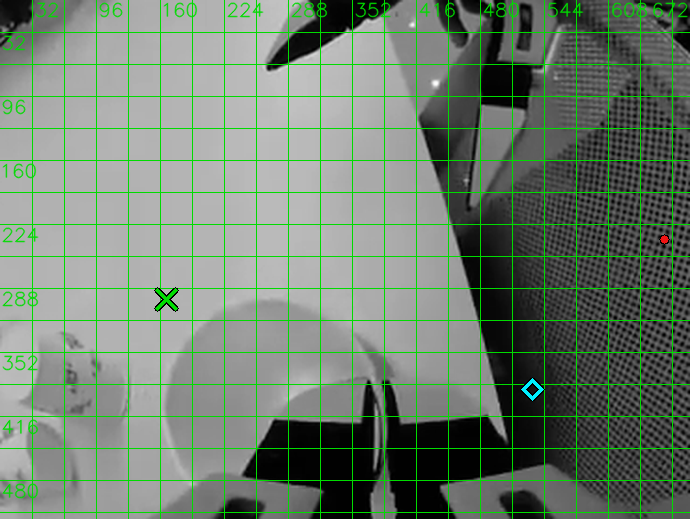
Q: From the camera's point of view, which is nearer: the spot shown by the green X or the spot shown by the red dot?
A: the spot shown by the red dot
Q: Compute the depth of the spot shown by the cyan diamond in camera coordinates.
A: 263mm
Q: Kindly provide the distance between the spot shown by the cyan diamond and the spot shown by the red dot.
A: 147mm
